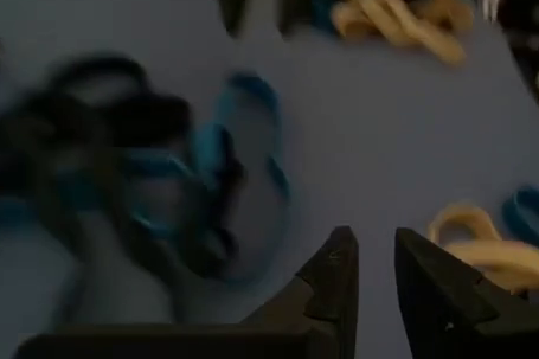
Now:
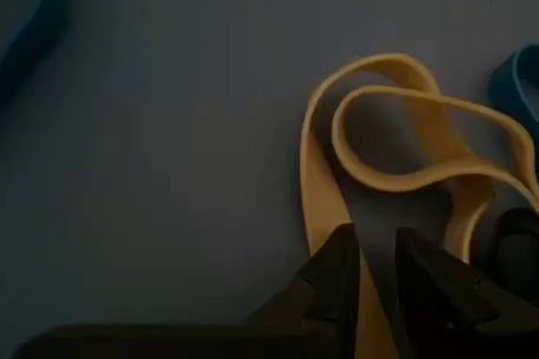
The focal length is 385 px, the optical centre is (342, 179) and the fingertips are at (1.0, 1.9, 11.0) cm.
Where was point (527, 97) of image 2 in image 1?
[524, 215]
